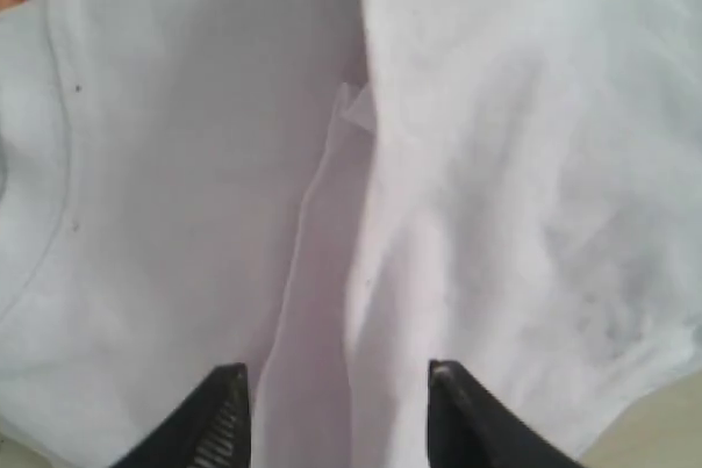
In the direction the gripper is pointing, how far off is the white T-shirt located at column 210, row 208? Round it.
8 centimeters
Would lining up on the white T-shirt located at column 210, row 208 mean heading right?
nope
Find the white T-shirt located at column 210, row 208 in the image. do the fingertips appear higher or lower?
lower
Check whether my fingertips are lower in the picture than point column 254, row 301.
yep
